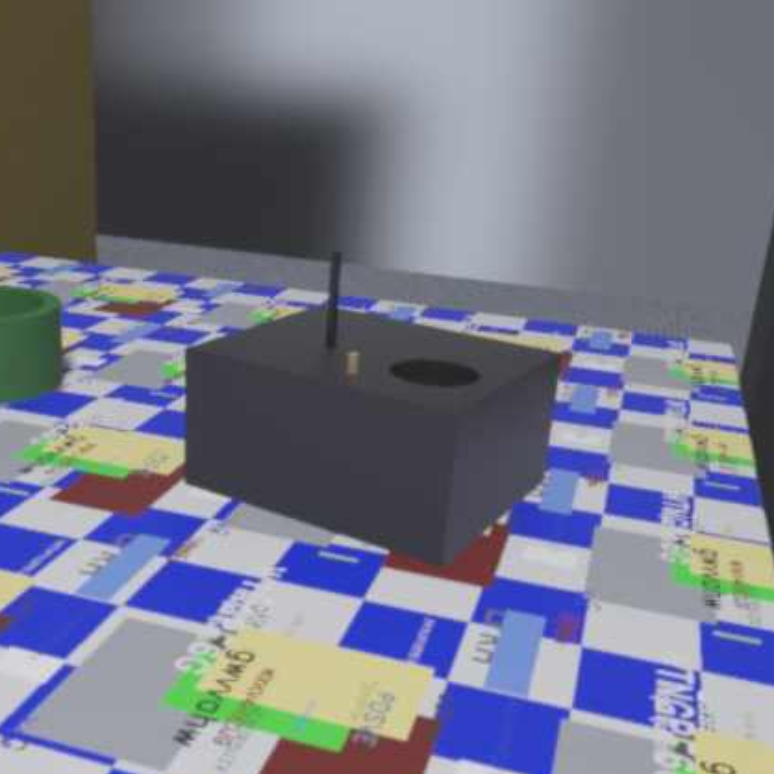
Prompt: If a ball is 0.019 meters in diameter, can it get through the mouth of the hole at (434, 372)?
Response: yes

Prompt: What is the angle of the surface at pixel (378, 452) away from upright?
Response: 0 deg

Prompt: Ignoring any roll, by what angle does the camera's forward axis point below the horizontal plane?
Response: 18 deg

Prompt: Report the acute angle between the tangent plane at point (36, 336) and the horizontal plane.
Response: 90 deg

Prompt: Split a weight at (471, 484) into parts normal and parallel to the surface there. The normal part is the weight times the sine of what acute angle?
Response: 0 deg

